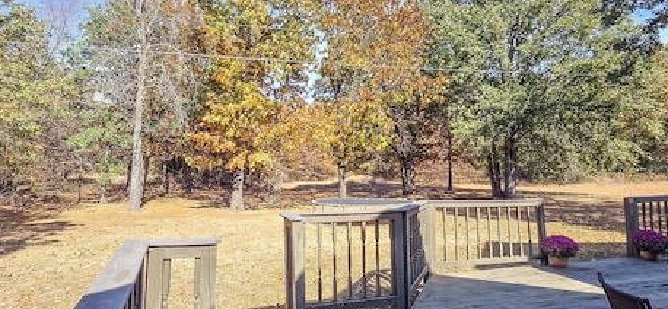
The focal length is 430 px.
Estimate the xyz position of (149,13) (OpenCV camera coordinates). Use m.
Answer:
(-5.77, -4.39, 13.03)

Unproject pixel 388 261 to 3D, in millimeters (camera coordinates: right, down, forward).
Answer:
(803, 1600, 6631)

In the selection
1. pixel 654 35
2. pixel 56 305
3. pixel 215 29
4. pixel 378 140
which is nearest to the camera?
pixel 56 305

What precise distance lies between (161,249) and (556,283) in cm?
411

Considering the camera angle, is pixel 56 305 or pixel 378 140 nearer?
pixel 56 305

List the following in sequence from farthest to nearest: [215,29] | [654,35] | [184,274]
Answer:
[215,29], [654,35], [184,274]

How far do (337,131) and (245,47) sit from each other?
3.83m

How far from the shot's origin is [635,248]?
607cm

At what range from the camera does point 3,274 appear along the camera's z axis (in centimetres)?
574

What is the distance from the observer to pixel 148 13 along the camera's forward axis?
12955 millimetres

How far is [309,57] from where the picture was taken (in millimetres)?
13047

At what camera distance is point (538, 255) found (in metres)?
5.73

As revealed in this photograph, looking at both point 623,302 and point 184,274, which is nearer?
point 623,302

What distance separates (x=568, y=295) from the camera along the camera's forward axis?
4.33 m

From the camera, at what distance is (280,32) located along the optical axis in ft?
41.1

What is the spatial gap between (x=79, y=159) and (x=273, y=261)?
43.2 ft

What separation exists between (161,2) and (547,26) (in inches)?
476

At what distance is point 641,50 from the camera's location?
33.0 feet

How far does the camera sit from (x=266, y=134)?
40.4ft

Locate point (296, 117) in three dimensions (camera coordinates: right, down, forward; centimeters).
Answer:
(-112, -111, 1271)

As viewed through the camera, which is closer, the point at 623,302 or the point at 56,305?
the point at 623,302

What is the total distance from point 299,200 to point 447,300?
44.3 ft

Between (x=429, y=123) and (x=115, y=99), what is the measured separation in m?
11.2
